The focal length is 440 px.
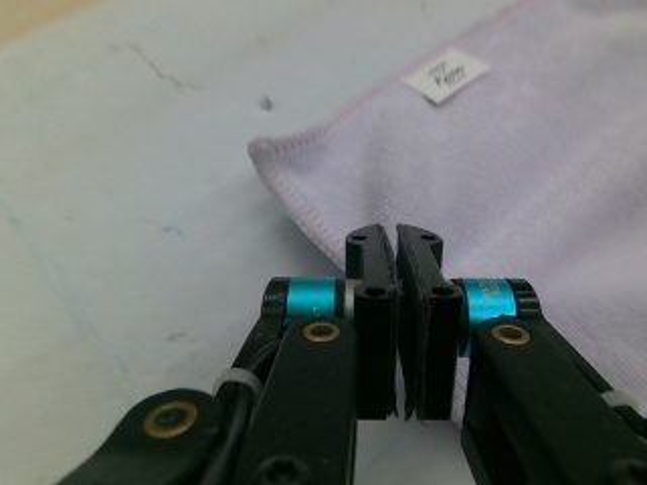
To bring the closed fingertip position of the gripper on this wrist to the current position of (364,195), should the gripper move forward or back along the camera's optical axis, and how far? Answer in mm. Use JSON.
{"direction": "forward", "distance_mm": 27}

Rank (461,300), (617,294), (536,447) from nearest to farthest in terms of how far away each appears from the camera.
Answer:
(536,447) < (461,300) < (617,294)

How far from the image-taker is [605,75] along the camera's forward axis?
6.57 inches

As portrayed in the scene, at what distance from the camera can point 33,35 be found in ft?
0.614

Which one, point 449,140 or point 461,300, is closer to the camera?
point 461,300

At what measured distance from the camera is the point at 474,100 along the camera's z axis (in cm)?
16.3

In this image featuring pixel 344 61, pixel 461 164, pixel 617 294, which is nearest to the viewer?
pixel 617 294

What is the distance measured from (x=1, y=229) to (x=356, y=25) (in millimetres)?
151

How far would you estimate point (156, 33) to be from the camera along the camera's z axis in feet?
0.606

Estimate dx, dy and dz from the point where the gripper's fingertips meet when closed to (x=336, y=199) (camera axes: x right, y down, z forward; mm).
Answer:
(-12, -21, 26)

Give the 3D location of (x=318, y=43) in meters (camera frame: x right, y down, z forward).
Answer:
(-0.002, -0.081, 0.179)

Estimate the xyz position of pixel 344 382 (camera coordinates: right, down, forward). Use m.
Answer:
(0.003, 0.019, 0.061)

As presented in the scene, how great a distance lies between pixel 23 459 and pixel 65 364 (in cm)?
2.4

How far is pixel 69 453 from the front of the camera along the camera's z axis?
0.117 m

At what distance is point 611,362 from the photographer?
0.102 m

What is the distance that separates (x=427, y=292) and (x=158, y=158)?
0.381 feet

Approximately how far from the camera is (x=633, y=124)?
0.512ft

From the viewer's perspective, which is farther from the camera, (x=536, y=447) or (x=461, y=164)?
(x=461, y=164)

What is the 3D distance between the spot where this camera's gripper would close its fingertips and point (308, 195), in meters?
0.037

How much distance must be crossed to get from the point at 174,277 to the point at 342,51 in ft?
0.361

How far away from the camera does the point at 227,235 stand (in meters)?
0.143

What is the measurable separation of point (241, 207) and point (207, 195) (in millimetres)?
13

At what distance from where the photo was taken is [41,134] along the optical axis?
0.537 ft

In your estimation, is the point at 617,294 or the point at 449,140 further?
the point at 449,140

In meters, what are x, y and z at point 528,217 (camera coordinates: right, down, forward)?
(0.066, -0.008, 0.136)

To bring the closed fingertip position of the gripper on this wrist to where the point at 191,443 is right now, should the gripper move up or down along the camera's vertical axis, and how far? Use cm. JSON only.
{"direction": "down", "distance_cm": 1.6}

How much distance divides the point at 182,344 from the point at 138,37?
132mm
